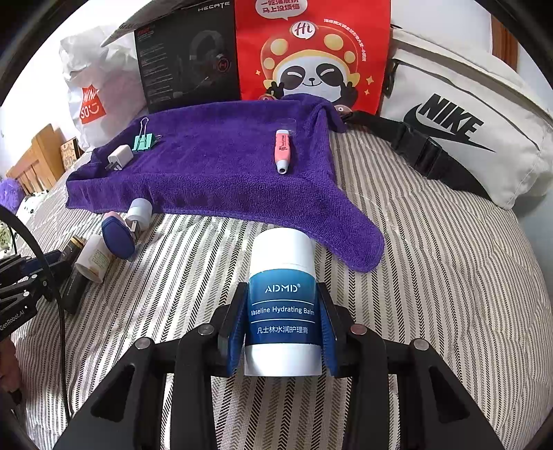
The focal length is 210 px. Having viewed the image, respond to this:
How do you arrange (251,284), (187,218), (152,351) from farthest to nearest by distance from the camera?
(187,218)
(251,284)
(152,351)

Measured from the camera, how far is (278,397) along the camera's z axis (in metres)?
0.086

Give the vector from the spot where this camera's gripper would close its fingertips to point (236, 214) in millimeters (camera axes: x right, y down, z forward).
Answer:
(-35, -53, 31)

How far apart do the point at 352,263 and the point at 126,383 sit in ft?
0.438

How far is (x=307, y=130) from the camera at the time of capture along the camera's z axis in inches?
9.80

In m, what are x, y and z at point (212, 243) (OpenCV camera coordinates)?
(-0.050, 0.006, 0.150)

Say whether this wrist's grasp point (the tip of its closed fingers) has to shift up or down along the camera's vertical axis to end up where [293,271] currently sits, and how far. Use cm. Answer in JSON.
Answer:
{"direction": "up", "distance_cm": 2.0}

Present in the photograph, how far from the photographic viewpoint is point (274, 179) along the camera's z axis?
13.6cm

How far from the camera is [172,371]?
2.40 inches

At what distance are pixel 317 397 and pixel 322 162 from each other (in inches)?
6.06

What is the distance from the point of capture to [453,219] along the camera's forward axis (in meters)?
0.165

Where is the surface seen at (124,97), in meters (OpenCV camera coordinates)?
(-0.309, -0.272, 0.268)

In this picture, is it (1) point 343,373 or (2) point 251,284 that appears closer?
(1) point 343,373

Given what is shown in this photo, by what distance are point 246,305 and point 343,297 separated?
0.063m

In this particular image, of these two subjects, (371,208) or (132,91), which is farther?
(132,91)

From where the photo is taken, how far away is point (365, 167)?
0.215 m

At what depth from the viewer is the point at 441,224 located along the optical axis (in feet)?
0.526

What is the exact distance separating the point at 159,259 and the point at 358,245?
0.142 meters

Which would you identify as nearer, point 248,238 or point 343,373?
point 343,373

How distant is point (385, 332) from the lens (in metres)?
0.105

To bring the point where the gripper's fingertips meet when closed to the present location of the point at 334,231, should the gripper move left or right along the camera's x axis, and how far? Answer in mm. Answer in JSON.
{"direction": "right", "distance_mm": 33}

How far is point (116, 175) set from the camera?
222mm

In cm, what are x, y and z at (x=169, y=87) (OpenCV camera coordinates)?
(-20.9, -27.6, 28.6)

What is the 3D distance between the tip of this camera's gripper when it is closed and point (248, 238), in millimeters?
48

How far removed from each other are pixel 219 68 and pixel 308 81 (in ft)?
0.496

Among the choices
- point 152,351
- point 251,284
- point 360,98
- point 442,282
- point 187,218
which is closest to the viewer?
point 152,351

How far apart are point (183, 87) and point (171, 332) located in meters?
0.391
